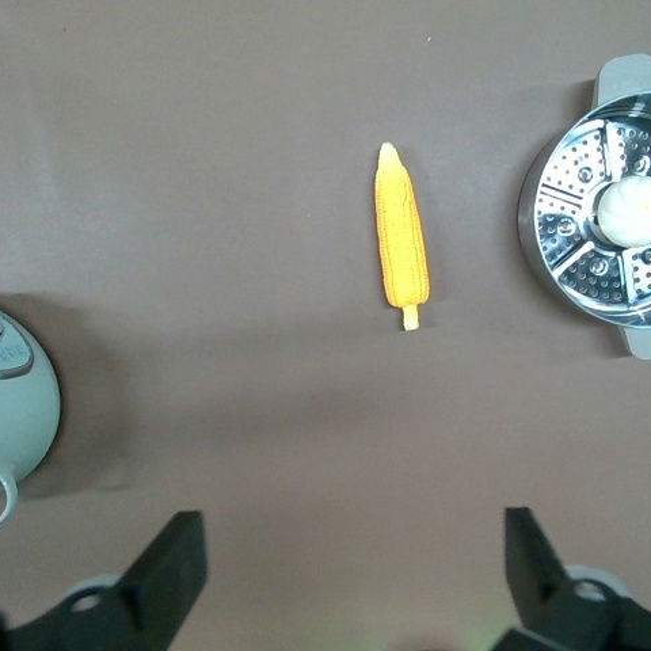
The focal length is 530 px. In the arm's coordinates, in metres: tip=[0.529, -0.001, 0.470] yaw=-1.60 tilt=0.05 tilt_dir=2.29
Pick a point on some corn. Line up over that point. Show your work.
Corn: pixel (404, 274)
Where the gripper would land: (393, 317)
Offset right in the picture ≈ 0.013 m
Offset up in the picture ≈ 0.052 m
Picture right, in the arm's axes = (cos(yaw), sin(yaw)) = (cos(-1.60), sin(-1.60)) = (-0.029, -1.000)
Picture up, in the arm's axes = (-sin(yaw), cos(yaw)) = (1.000, -0.029)
Move = offset right × picture right + offset up × picture up = 0.013 × (-0.029, -1.000) + 0.052 × (1.000, -0.029) = (0.052, -0.015) m
Target = tip + move = (0.529, -0.001) + (0.052, -0.015) = (0.581, -0.016) m
Distance to move = √(0.052² + (-0.015)²) = 0.054 m
Lined up already (within 0.02 m)? 0.054 ≥ 0.02, so no
